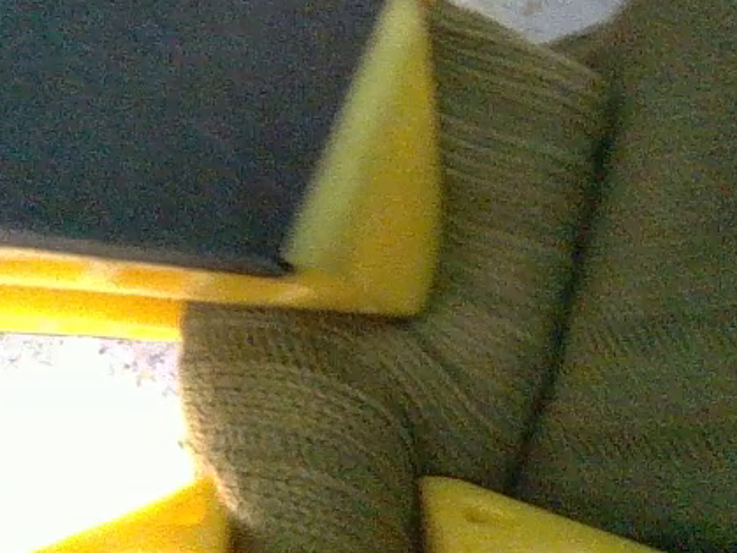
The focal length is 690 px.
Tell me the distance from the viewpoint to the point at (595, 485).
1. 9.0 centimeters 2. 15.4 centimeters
1.
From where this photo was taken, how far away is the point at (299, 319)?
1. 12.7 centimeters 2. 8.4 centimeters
2.
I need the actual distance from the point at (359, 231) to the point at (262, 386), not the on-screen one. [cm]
2.5 centimeters
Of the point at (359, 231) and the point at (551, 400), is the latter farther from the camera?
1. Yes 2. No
1.
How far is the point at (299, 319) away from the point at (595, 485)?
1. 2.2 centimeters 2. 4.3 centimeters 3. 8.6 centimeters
2.
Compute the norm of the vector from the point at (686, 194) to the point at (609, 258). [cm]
1.2 centimeters
